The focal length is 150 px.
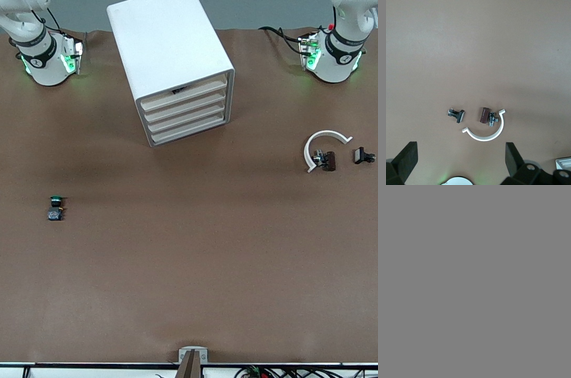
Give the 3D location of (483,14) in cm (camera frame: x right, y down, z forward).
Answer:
(1.9, -28.8, 55.3)

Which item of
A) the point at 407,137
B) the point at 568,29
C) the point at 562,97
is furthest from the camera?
the point at 407,137

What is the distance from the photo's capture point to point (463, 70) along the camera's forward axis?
0.594 meters

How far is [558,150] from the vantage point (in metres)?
0.658

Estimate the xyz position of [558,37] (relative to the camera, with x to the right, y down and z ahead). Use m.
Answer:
(0.296, -0.204, 0.568)

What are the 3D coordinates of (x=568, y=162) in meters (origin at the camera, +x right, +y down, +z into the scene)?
(0.380, 0.296, 0.640)

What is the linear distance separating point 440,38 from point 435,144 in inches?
17.70

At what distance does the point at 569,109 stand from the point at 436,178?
26.25 inches

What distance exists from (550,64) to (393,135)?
0.730 m

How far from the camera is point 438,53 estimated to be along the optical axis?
1.908 ft

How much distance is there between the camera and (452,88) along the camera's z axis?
609 millimetres

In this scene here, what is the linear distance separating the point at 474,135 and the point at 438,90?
246mm

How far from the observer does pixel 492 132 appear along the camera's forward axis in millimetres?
645

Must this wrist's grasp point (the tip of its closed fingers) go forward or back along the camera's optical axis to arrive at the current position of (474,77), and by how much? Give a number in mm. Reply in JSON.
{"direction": "forward", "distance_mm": 437}

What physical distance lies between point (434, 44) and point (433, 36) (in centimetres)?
3.0

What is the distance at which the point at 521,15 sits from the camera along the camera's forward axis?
55.4 cm

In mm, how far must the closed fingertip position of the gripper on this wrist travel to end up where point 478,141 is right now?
512

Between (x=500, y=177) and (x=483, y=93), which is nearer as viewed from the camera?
(x=483, y=93)

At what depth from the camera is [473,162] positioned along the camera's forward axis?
67.3 centimetres

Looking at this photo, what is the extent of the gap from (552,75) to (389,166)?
61.7cm

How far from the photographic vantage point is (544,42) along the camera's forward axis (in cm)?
57.2

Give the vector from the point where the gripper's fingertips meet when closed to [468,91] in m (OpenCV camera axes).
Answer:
(-0.020, -0.068, 0.448)

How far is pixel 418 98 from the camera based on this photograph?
2.026 feet

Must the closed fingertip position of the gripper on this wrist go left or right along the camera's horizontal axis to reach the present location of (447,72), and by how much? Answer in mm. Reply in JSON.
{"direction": "left", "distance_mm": 106}

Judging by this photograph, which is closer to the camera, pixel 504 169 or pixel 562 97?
pixel 562 97

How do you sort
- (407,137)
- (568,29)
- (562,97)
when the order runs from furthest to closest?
(407,137) > (562,97) > (568,29)
